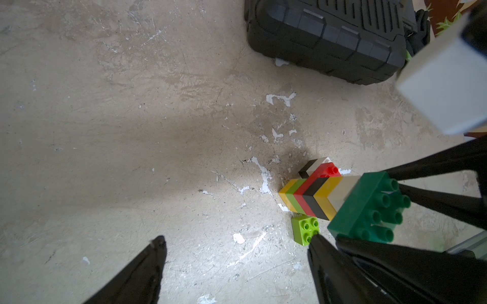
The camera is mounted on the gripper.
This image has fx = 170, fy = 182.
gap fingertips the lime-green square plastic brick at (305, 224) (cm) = 17
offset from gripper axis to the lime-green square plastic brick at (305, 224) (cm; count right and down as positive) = (9, 10)
